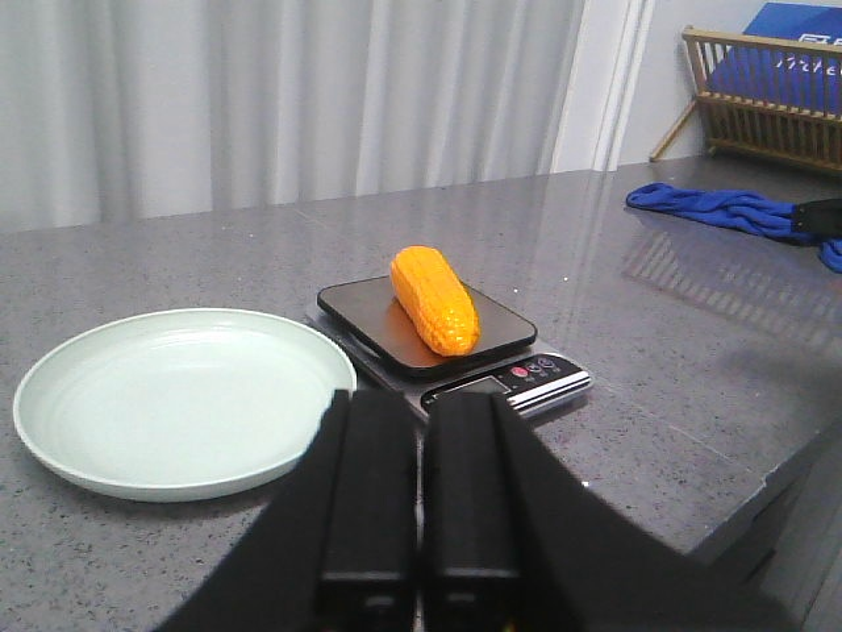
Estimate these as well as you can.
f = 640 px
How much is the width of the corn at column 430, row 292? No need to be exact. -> 44 mm
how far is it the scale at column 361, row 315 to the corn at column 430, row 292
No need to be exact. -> 63 mm
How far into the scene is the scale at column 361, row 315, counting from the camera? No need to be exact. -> 492 mm
